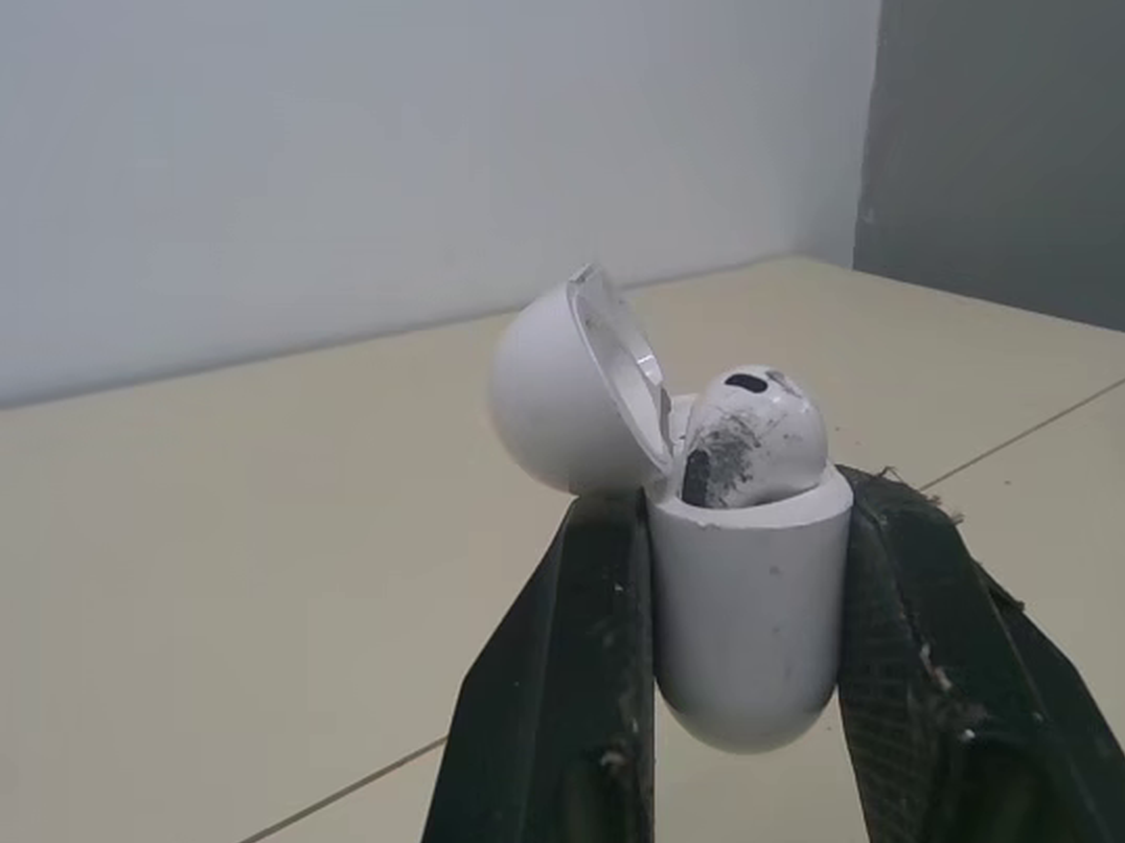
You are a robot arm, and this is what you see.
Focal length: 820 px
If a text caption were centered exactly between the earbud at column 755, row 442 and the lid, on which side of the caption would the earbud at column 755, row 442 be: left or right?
right
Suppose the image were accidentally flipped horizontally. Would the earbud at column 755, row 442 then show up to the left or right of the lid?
left
